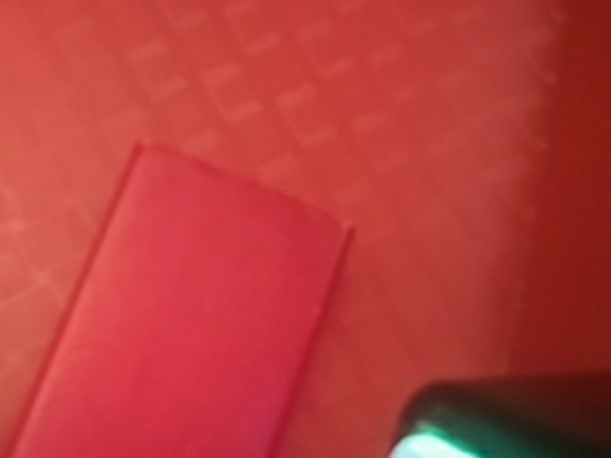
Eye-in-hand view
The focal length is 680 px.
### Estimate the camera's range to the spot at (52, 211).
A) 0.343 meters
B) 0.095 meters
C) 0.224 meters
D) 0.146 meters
B)

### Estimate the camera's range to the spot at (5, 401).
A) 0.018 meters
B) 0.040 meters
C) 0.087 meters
C)

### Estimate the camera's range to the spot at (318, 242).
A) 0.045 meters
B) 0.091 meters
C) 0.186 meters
B)

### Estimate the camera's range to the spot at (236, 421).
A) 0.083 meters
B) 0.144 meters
A)

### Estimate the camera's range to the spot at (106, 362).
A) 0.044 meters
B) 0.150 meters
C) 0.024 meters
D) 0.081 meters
D)

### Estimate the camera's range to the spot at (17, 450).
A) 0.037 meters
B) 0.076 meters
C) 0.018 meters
B)

